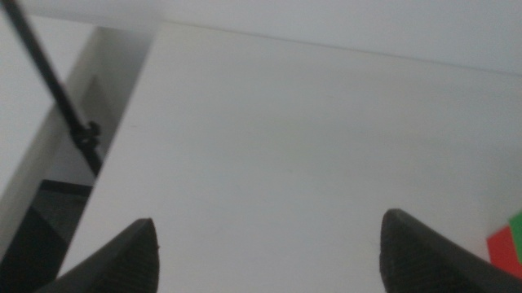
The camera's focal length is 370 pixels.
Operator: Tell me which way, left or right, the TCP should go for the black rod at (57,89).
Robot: left
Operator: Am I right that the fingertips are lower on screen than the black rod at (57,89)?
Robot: yes
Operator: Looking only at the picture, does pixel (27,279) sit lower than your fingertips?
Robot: yes
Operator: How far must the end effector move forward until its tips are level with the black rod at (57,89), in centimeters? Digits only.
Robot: 34.8
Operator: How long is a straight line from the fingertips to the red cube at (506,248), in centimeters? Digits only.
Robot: 40.7
